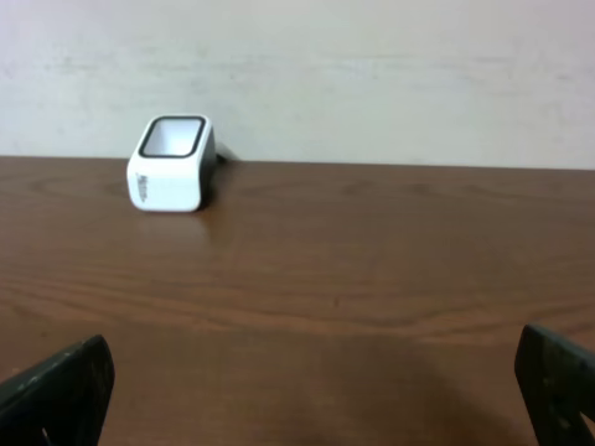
The point at (114,413) appears at a camera distance of 267 millimetres.
The point at (141,414) appears at a camera distance of 266 millimetres.
The point at (542,252) appears at a camera distance of 403 millimetres.
The point at (508,242) appears at a camera distance of 420 millimetres.
The point at (13,181) appears at a camera distance of 586 millimetres.
The point at (1,185) appears at a camera distance of 575 millimetres.
